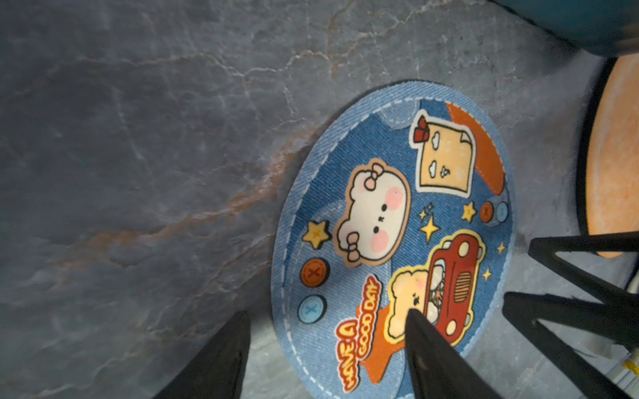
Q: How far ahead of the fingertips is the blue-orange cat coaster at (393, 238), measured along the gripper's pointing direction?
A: 3.6 cm
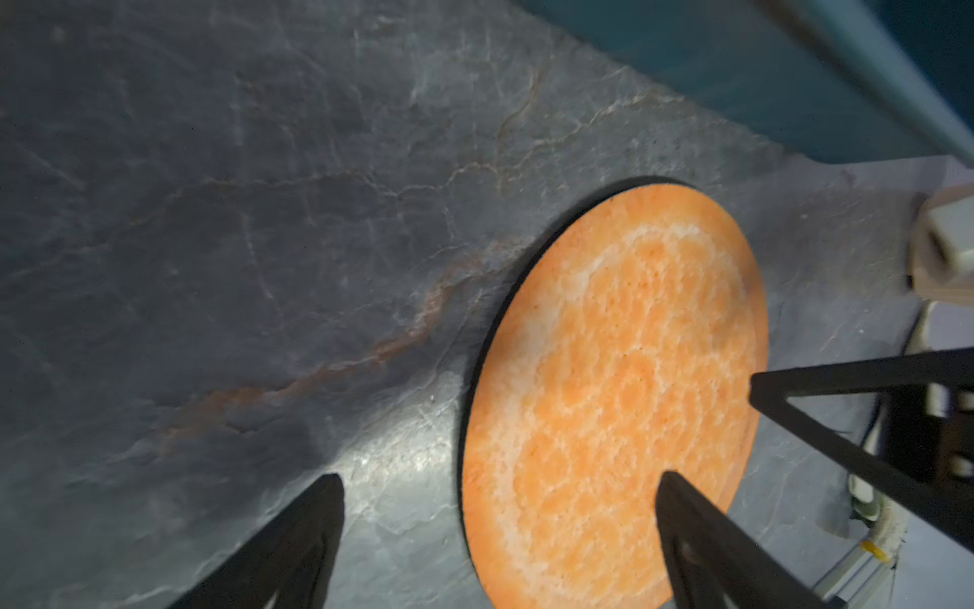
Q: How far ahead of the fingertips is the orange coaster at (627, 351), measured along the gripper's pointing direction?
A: 6.8 cm
